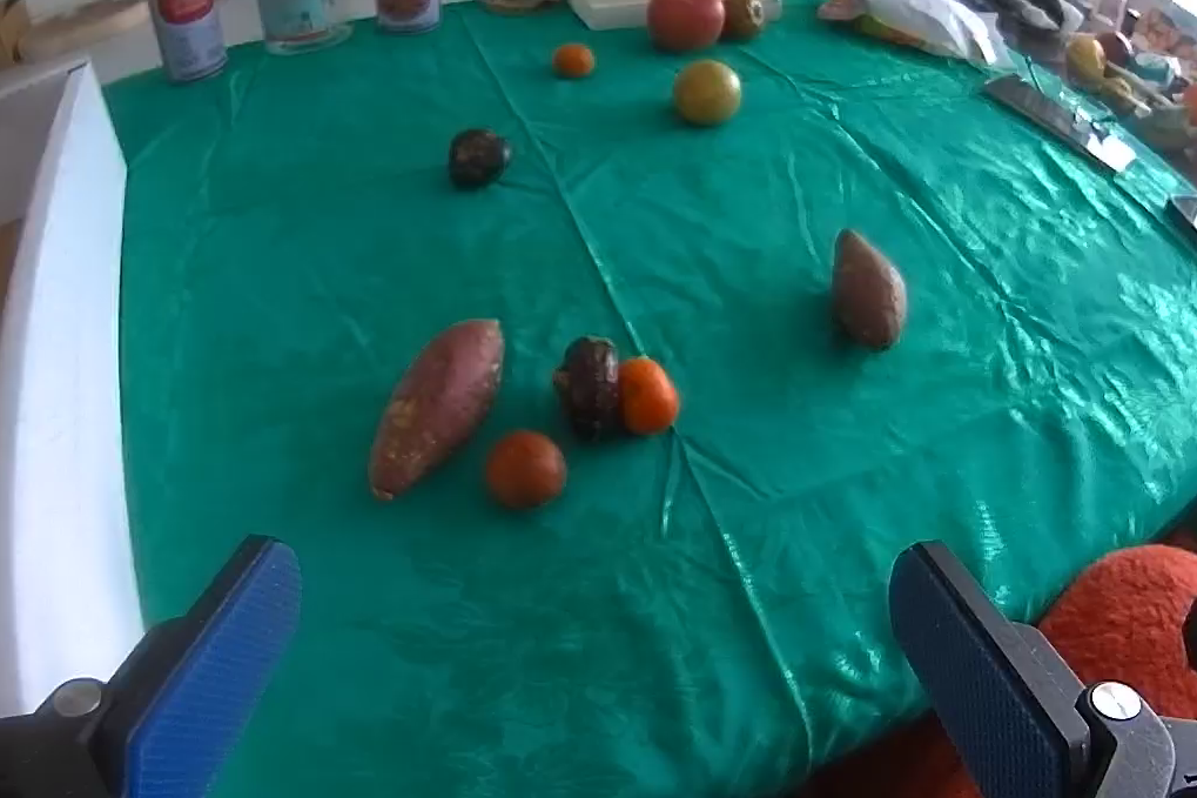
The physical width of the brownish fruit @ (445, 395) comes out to 0.037m.
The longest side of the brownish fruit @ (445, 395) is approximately 0.091m.
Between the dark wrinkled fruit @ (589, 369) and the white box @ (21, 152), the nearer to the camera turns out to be the dark wrinkled fruit.
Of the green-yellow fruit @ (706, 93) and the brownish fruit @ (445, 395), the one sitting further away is the green-yellow fruit.
